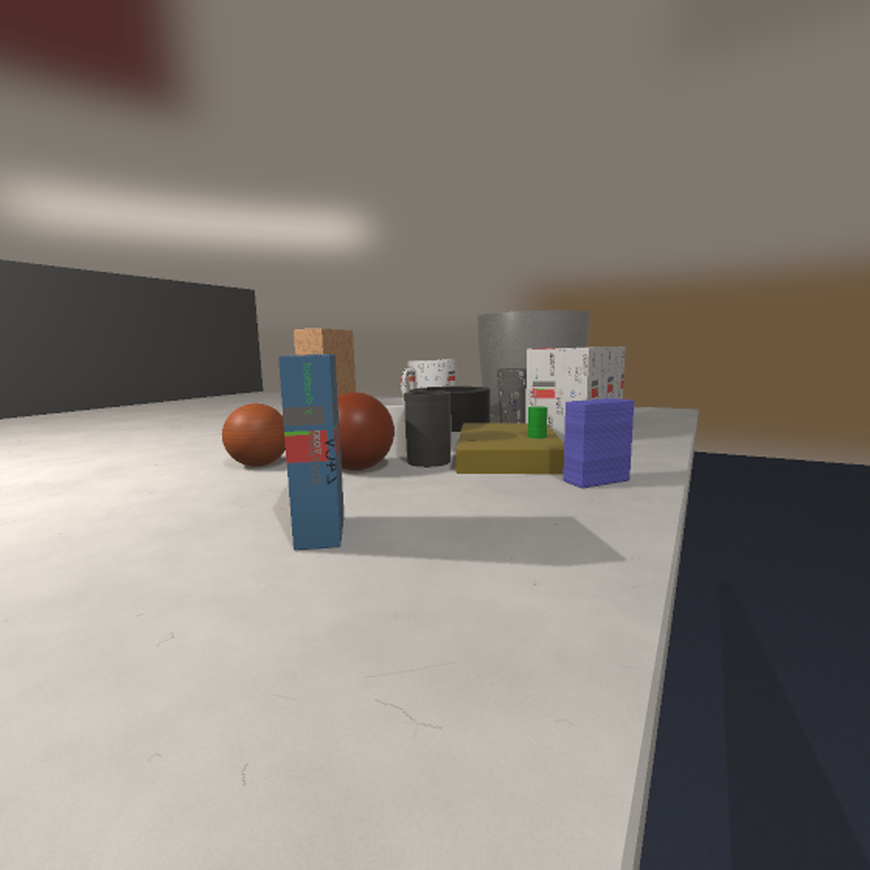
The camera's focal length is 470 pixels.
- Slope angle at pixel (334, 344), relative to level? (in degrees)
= 90
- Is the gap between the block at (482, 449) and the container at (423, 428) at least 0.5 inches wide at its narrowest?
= nope
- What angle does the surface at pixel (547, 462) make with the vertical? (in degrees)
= 0
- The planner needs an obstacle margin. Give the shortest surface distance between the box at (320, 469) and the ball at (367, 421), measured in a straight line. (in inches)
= 3.3
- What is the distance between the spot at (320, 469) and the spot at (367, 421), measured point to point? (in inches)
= 5.4
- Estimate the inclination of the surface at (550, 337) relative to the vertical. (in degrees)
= 3
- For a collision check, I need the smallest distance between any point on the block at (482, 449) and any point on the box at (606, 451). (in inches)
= 0.6
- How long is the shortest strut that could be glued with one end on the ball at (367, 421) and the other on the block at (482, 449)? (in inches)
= 2.1
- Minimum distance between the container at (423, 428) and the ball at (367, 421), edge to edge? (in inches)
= 0.5
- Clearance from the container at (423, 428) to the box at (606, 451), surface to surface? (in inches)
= 4.1
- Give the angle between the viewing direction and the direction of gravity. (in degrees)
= 80
